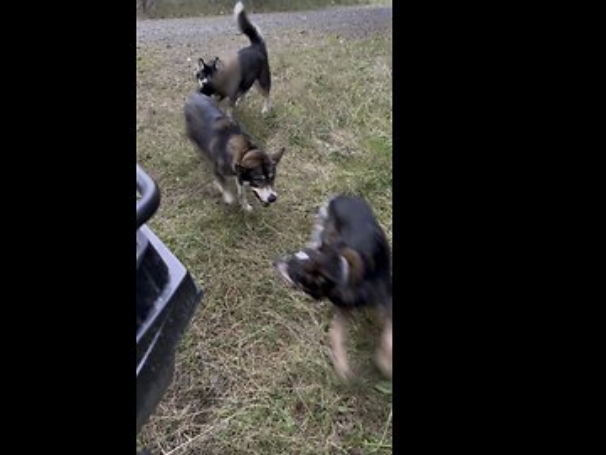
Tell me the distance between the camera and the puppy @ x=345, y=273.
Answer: Roughly 268 cm.
